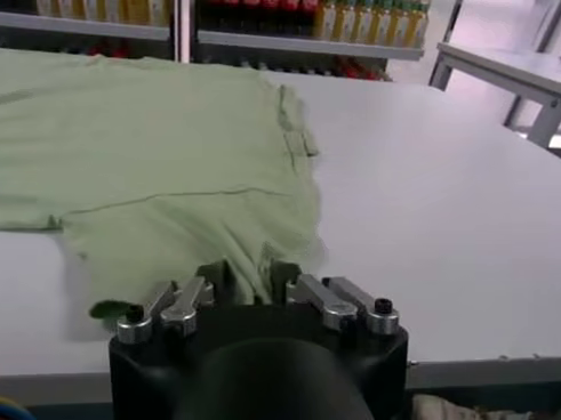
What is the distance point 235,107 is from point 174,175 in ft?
0.608

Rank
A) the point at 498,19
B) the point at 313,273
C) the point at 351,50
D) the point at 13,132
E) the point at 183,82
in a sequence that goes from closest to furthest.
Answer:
the point at 313,273 → the point at 13,132 → the point at 183,82 → the point at 351,50 → the point at 498,19

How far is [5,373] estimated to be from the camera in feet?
0.516

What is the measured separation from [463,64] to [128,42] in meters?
1.237

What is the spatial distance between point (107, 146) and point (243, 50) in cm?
139.1

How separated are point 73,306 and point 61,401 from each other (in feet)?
0.179

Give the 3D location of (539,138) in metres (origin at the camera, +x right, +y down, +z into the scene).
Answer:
(0.664, -0.183, 1.005)

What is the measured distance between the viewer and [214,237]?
264mm

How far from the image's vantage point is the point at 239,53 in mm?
1596

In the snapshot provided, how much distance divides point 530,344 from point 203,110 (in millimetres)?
381

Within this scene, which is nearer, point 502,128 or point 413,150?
point 413,150

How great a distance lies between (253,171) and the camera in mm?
338

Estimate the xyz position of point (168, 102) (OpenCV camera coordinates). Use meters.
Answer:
(-0.138, -0.133, 0.460)

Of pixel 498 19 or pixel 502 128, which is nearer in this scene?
pixel 502 128

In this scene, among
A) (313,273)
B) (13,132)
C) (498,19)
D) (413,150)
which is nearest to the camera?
(313,273)

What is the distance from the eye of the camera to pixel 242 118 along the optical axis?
442 mm

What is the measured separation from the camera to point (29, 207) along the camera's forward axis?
0.255 metres

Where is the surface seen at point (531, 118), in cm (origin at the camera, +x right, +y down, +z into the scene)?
(161.0, -59.0, 251.3)

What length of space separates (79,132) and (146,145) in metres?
0.072

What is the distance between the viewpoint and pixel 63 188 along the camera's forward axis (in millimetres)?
279

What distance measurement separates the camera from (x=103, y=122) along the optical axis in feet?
1.281

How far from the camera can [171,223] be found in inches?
9.97

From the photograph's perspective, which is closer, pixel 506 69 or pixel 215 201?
pixel 215 201
